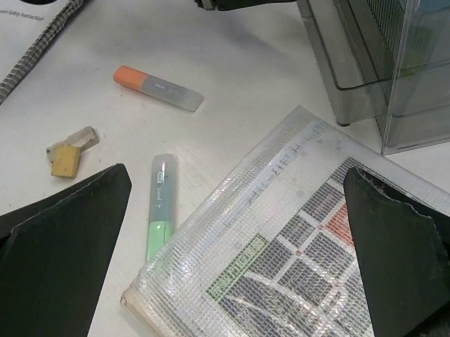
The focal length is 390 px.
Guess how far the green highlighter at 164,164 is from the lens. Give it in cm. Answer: 39.8
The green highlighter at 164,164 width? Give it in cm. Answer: 2.5
